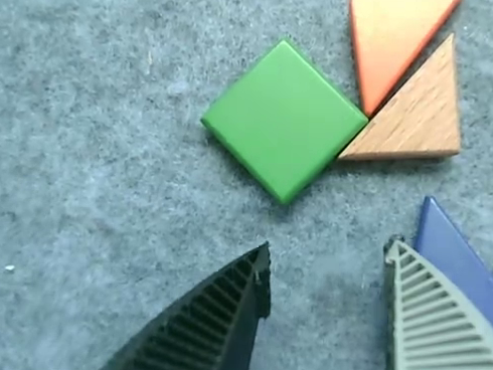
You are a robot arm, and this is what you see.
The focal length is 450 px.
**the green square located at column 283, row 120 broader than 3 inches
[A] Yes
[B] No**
B

